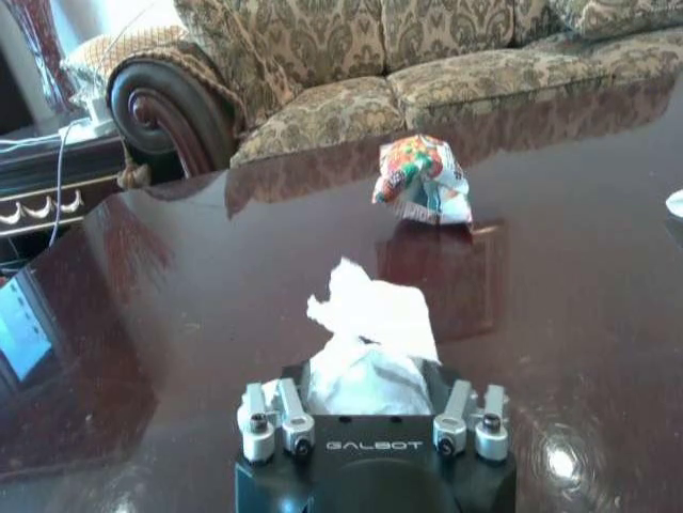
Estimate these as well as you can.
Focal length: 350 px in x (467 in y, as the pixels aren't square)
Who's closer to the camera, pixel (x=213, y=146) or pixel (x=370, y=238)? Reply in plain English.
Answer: Pixel (x=370, y=238).
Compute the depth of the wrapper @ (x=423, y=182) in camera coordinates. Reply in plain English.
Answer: 13.6 inches.
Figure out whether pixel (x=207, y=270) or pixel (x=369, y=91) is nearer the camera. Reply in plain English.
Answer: Pixel (x=207, y=270) is closest.
